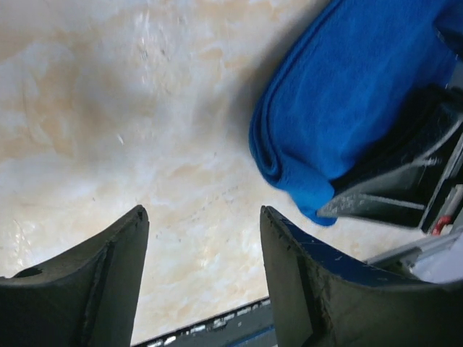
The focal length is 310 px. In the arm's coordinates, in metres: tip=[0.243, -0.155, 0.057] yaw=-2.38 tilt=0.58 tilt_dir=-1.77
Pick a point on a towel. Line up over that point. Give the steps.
Towel: at (370, 53)
Where the gripper would land: (164, 167)
Error right in the picture ≈ 0.144 m
Error up in the picture ≈ 0.056 m
Picture right, in the arm's axes = (cos(yaw), sin(yaw)) = (cos(-2.38), sin(-2.38)) = (-0.724, -0.690)
Picture up, in the arm's axes = (-sin(yaw), cos(yaw)) = (0.690, -0.724)
Move = error right * picture right + error up * picture up = 0.144 * (-0.724, -0.690) + 0.056 * (0.690, -0.724) = (-0.066, -0.140) m
Goal = tip + move = (0.243, -0.155) + (-0.066, -0.140) = (0.177, -0.295) m
Length of the move = sqrt((-0.066)^2 + (-0.140)^2) = 0.155 m
Lined up already (within 0.02 m)? 0.155 >= 0.02, so no
